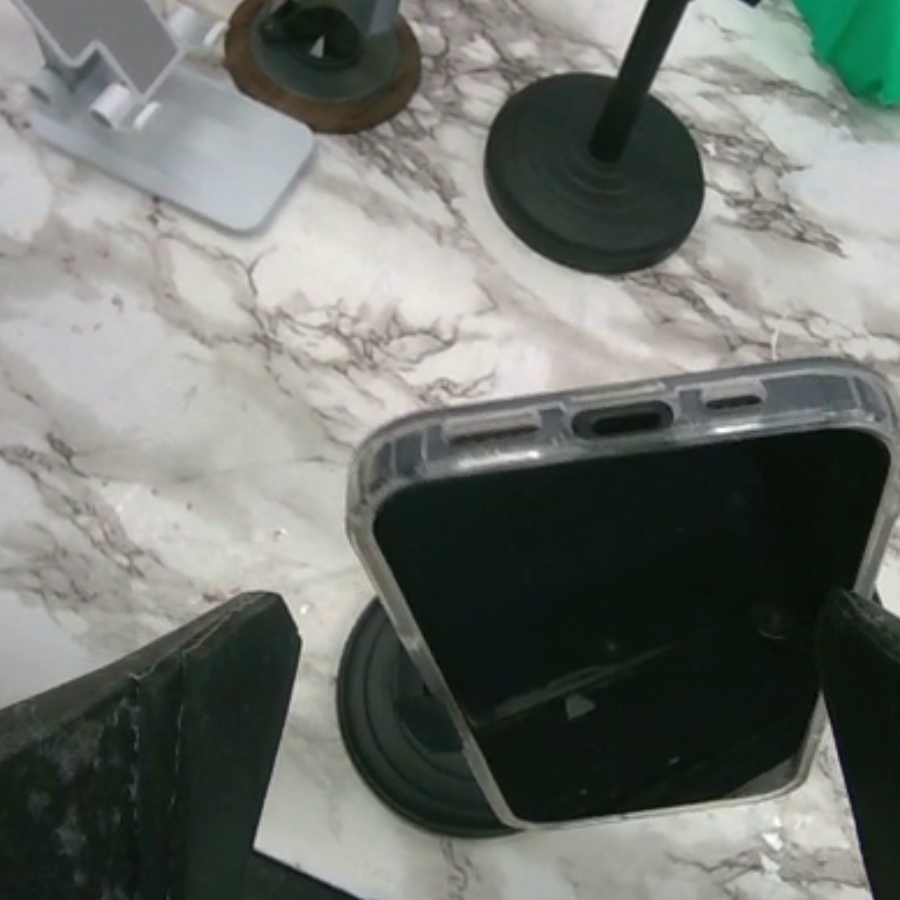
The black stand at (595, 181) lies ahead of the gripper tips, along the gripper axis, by 31.8 centimetres.
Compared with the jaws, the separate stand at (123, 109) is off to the left.
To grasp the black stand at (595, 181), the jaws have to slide right.
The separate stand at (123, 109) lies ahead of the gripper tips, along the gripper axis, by 27.4 centimetres.
